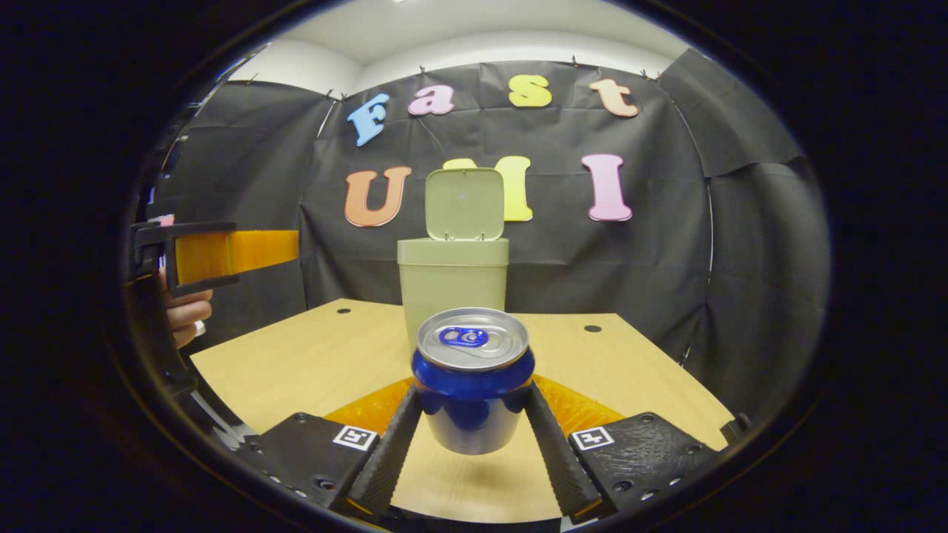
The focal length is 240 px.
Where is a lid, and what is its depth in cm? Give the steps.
Position in the image: (462, 189)
Opposite edges: (425, 204), (503, 204)
Span in pixels = 503 - 425 = 78 px
Physical span ~ 19.0 cm
Depth = focal length * physical span / span in pixels = 240 * 19.0 / 78 = 58.5 cm
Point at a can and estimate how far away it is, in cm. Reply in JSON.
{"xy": [472, 360], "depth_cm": 9.8}
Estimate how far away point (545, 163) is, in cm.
78.8
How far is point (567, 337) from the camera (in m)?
0.611
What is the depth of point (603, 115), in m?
0.658
